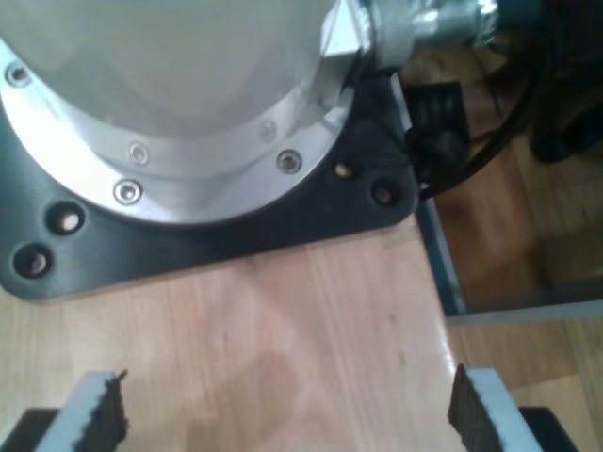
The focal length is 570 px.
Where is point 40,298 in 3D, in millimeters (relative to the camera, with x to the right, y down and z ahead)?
(-85, 22, 188)

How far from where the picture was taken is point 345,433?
0.646ft

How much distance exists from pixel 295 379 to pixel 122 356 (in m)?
0.058

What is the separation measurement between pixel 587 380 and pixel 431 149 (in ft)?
3.052

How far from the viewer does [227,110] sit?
152mm

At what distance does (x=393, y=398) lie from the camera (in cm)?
20.1

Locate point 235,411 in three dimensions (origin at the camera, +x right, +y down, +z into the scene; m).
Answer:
(-0.023, 0.061, 0.194)

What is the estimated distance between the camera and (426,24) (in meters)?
0.185

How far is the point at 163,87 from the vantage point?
0.132 meters

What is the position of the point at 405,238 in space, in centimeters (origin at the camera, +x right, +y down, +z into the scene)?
(3.8, 0.3, 21.3)

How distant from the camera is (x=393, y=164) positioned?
0.695 ft

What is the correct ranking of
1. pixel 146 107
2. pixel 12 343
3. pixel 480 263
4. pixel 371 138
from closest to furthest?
pixel 146 107 → pixel 12 343 → pixel 371 138 → pixel 480 263

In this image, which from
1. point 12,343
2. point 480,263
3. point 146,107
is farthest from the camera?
point 480,263

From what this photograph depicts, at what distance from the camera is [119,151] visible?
0.587ft

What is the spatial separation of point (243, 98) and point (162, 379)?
10.0 cm

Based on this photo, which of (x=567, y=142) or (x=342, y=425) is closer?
(x=342, y=425)

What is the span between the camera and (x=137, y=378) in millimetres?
192

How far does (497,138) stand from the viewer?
34.4 centimetres

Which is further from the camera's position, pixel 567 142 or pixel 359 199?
pixel 567 142

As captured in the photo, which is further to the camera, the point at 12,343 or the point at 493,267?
the point at 493,267

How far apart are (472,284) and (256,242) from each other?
32.79 inches

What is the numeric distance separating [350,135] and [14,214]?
119 millimetres
